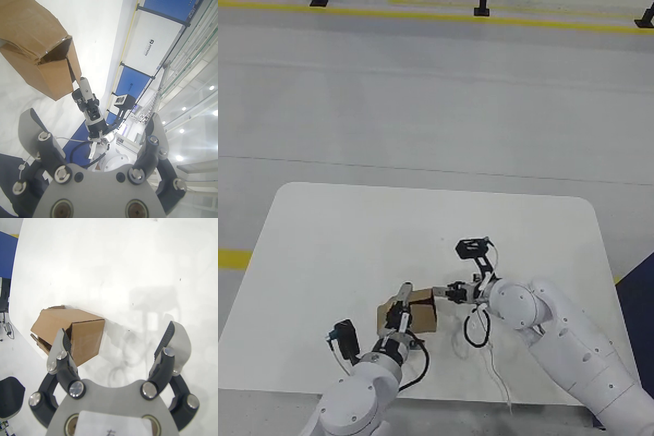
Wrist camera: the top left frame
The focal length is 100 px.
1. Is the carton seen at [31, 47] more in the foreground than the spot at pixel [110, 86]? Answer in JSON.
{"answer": true}
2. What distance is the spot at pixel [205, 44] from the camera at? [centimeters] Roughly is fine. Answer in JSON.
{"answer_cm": 346}
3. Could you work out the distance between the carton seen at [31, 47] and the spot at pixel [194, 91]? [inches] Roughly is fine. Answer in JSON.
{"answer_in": 233}
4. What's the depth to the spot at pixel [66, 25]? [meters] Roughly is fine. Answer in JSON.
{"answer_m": 0.21}
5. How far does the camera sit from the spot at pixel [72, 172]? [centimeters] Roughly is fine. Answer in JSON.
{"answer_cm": 6}
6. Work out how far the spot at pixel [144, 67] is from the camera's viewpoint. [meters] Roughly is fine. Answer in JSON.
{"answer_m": 2.99}
